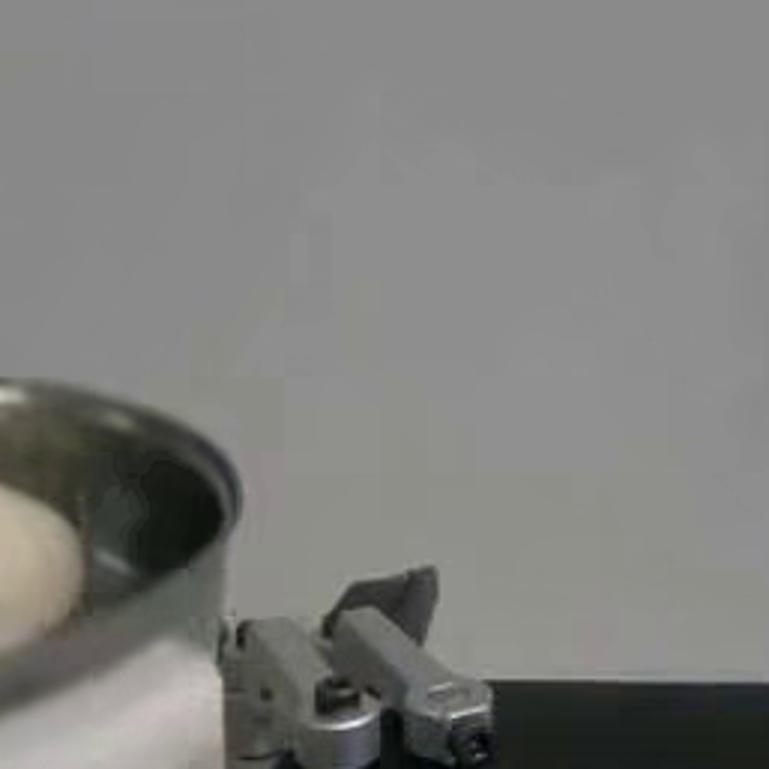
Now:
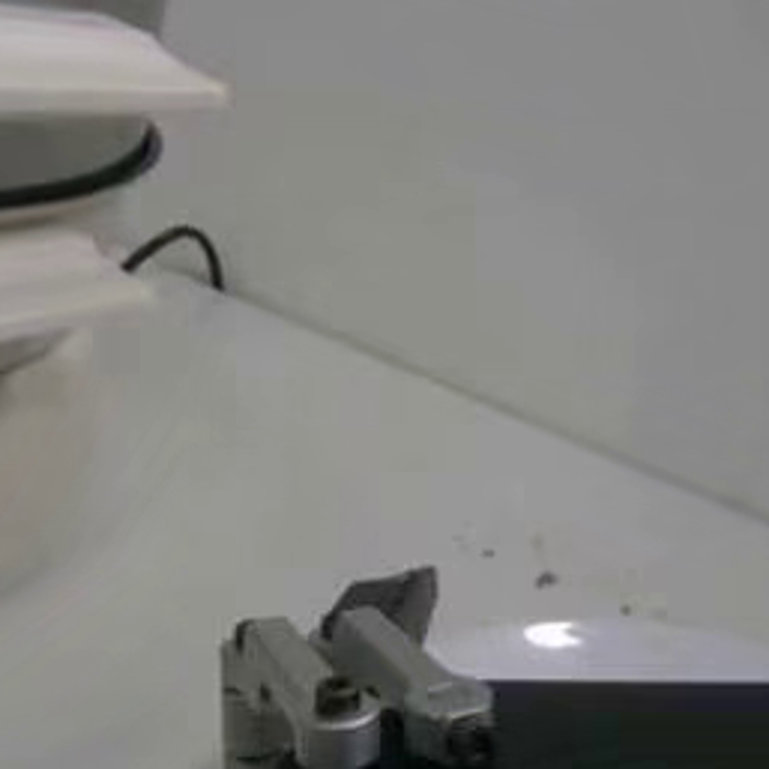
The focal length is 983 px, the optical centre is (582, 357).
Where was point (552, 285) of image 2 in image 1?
[633, 666]
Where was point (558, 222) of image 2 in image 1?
[631, 605]
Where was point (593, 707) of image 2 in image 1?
on the gripper
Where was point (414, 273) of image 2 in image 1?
[500, 658]
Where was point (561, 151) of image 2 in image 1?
[625, 538]
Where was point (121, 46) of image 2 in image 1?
[178, 714]
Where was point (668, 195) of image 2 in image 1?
[735, 575]
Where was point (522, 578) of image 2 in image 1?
out of view
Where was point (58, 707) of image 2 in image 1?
out of view
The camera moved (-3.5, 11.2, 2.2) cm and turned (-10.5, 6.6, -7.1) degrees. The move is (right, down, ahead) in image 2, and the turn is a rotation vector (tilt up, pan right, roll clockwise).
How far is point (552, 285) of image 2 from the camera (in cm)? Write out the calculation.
In image 1: (633, 666)
Lens distortion: small
Corrected for the turn = (633, 666) rotated by (10.5, -6.6, 7.1) degrees = (494, 474)
Shift in y = 474 - 285 = 189 px
Pixels from centre = 474 - 357 = 117 px
Depth = (focal length × move down - pixels from centre × move ahead) / shift = (983 × 11.2 - 117 × 2.2) / 189 = (11009.6 - 257.4) / 189 = 10752.2 / 189 = 56.9 cm
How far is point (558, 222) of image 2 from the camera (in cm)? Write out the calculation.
In image 1: (631, 605)
Lens distortion: small
Corrected for the turn = (631, 605) rotated by (10.5, -6.6, 7.1) degrees = (499, 418)
Shift in y = 418 - 222 = 196 px
Pixels from centre = 418 - 357 = 61 px
Depth = (focal length × move down - pixels from centre × move ahead) / shift = (983 × 11.2 - 61 × 2.2) / 196 = (11009.6 - 134.2) / 196 = 10875.4 / 196 = 55.5 cm
